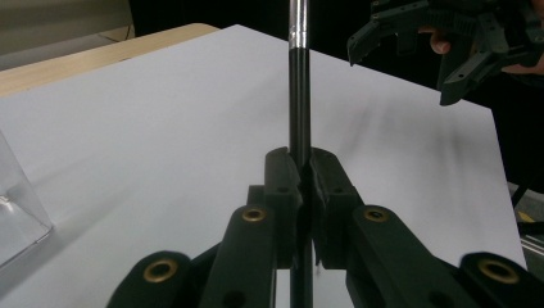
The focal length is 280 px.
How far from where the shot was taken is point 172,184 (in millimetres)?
236

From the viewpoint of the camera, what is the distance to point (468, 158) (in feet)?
1.117

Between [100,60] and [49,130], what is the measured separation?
8.34 inches

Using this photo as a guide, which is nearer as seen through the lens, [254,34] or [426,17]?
[426,17]

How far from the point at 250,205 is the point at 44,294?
16.5 centimetres

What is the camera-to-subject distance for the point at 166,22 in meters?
1.412

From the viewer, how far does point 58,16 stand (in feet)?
4.482

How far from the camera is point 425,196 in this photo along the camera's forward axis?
277 mm

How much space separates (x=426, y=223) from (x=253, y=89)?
263 millimetres

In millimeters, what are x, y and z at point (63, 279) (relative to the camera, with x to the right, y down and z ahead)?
(-126, 75, 166)

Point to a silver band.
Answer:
[298,35]

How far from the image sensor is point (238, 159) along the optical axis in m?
0.273

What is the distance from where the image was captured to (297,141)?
0.341ft

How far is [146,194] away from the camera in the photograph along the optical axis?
224mm

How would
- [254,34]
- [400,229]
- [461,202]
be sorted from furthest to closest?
[254,34]
[461,202]
[400,229]

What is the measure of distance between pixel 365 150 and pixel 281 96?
0.134m

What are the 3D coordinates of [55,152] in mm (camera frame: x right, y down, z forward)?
(-189, -2, 241)

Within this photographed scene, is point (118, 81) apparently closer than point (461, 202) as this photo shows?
No
